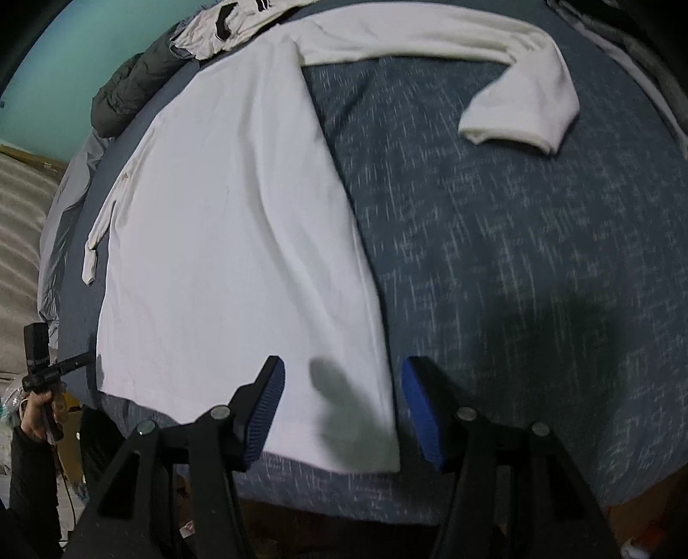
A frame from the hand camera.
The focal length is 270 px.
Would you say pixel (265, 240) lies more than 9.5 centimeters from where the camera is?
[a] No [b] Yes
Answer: b
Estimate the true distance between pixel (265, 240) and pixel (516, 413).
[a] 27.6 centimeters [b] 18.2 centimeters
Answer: b
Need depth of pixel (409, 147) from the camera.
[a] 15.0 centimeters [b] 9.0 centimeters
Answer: a
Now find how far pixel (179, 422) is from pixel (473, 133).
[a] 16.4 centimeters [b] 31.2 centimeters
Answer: b
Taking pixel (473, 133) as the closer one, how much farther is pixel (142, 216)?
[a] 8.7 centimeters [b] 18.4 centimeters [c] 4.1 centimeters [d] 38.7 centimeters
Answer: b
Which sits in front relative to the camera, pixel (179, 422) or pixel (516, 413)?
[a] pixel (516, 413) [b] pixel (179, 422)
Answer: a
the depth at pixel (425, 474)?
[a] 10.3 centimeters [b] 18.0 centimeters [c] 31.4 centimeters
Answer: a
